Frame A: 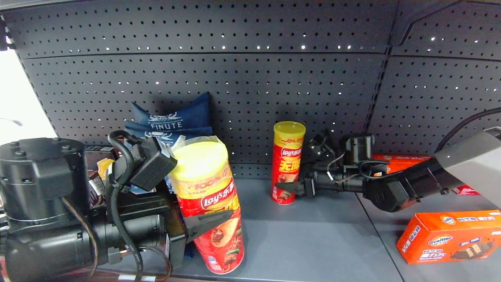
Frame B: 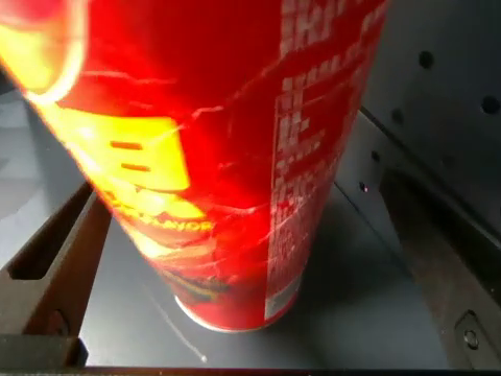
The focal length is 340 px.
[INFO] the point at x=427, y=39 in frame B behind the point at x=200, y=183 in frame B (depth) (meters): 0.050
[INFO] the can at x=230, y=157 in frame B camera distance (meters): 0.058
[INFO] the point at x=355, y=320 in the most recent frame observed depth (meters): 0.161
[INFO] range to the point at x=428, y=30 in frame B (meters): 0.109
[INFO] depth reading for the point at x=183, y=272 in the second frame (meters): 0.094
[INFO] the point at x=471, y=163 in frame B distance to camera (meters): 0.116
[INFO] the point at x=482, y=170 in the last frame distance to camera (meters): 0.114
